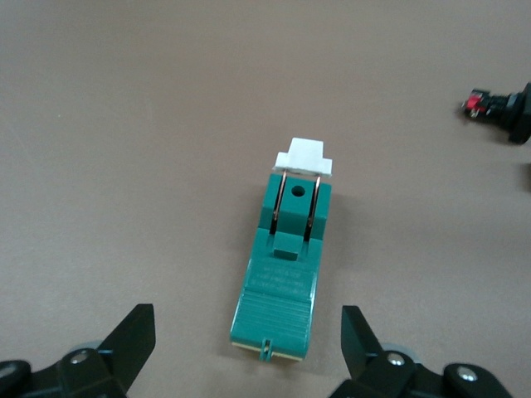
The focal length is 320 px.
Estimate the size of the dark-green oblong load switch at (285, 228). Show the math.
True size ≈ 14.2 cm
Endpoints: (266, 359), (299, 138)
Apparent size = √((299 - 266)² + (359 - 138)²) = 223 px
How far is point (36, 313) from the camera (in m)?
0.203
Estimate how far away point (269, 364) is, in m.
0.191
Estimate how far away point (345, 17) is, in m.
0.422
